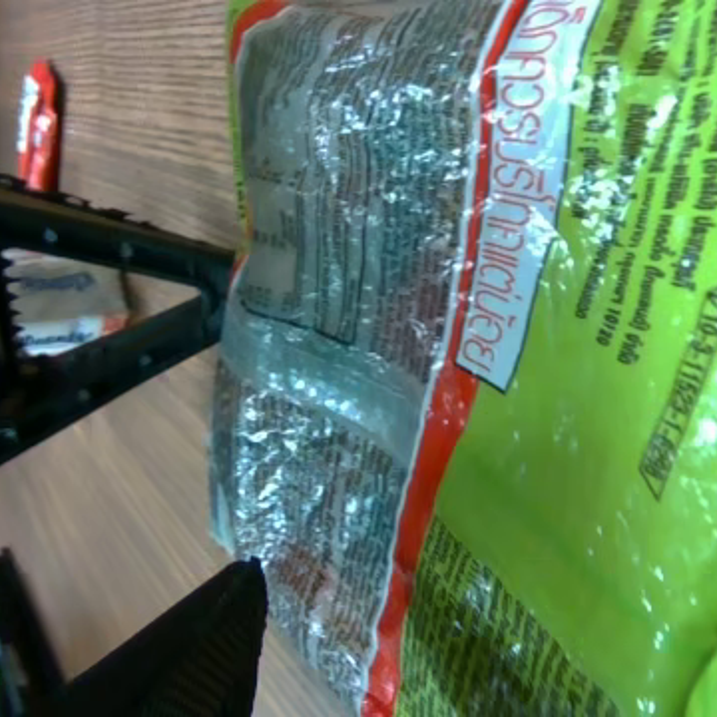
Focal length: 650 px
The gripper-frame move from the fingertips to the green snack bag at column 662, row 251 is 0.021m to the right, 0.054m up and 0.010m back.
